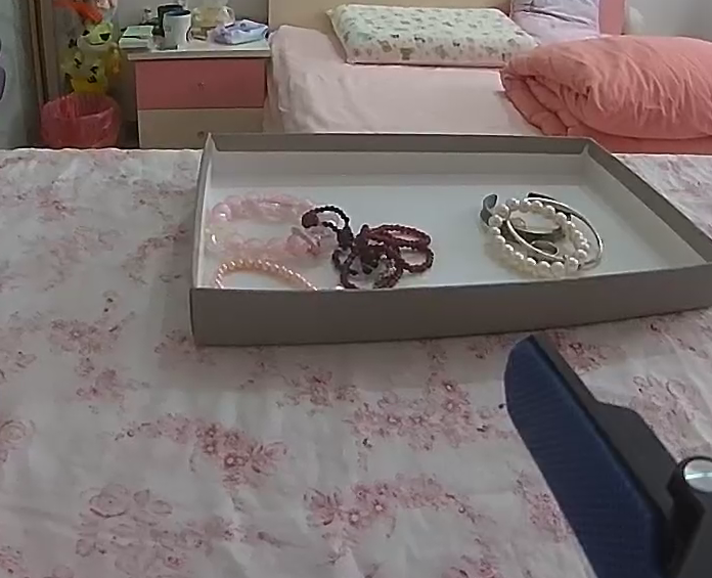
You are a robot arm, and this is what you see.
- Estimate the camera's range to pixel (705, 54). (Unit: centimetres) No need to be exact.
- ~133 cm
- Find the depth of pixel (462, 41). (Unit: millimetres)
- ~1843 mm
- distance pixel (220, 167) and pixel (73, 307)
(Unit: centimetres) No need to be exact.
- ~18 cm
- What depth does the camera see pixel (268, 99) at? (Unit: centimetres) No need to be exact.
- ~192 cm
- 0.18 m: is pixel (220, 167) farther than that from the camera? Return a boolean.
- true
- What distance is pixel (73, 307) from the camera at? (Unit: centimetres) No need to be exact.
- ~32 cm
